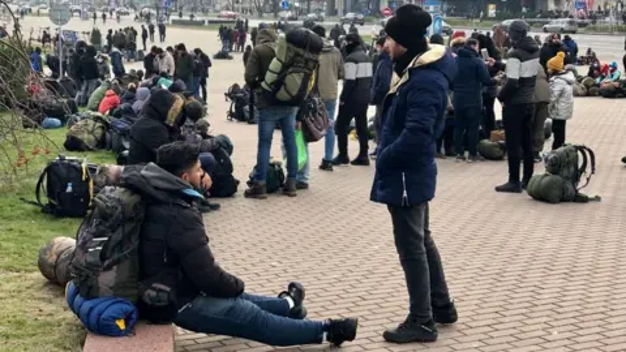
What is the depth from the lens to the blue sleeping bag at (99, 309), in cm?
503.1
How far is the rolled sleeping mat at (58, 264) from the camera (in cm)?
675.0
